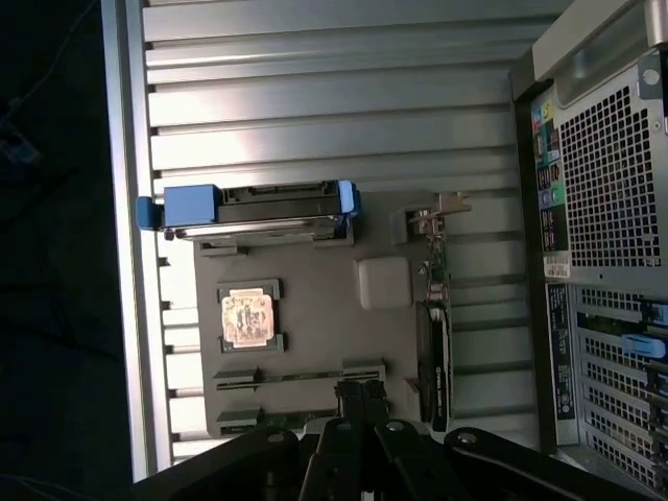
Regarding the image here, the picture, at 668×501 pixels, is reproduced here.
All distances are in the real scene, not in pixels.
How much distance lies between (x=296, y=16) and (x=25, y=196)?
1182 millimetres

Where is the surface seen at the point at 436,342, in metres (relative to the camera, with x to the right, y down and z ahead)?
(0.073, 0.062, 0.290)

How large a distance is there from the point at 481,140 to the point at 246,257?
239mm

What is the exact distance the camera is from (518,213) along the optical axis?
374mm

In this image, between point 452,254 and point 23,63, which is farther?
point 23,63

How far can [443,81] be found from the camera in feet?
1.236

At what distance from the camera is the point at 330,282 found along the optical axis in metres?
0.365

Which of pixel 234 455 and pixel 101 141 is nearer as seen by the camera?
pixel 234 455

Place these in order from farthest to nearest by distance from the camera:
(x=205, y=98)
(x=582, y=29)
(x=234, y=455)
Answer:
(x=205, y=98) > (x=582, y=29) > (x=234, y=455)

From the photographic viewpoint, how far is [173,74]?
0.375 metres

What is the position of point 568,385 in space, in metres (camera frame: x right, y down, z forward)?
(0.205, 0.113, 0.354)

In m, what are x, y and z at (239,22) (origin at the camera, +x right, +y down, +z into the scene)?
(-0.086, -0.215, 0.376)

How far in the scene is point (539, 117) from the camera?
34.5 centimetres

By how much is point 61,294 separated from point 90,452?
1.527ft

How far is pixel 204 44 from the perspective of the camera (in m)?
0.376

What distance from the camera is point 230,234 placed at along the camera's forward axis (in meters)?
0.234

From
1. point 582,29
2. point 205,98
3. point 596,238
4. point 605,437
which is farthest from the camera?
point 205,98

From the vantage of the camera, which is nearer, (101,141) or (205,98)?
(205,98)

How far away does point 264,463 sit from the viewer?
9.1 cm

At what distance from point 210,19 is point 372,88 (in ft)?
0.533

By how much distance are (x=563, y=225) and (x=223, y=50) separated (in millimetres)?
332

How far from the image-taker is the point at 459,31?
37.7cm

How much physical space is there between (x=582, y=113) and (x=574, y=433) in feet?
0.875
